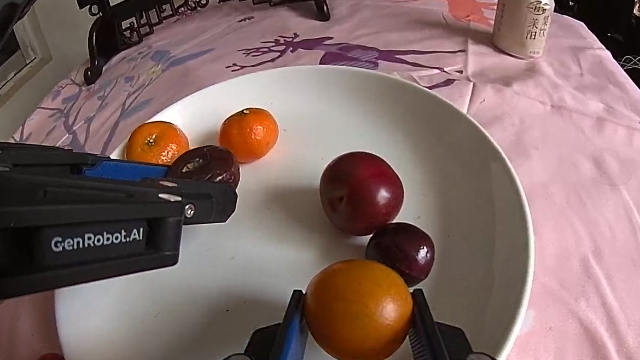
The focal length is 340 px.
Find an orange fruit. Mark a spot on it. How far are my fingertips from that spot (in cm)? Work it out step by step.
Where the fingertips would meet: pixel (362, 307), depth ≈ 12.9 cm
Orange fruit: pixel (357, 302), depth ≈ 9.9 cm
Forward = object depth − fingertip depth = 9.9 − 12.9 = -3.0 cm
Right of the fingertips ≈ -0.2 cm
Down from the fingertips ≈ -1.0 cm
Distance = √(forward² + right² + down²) = √((-3.0)² + (-0.2)² + (-1.0)²) = 3.2 cm
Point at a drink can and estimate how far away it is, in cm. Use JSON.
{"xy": [524, 11], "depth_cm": 27.8}
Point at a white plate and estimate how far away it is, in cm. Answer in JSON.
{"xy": [162, 325], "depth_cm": 14.2}
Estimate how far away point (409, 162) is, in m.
0.199
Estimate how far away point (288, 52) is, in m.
0.319
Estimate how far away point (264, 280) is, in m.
0.158
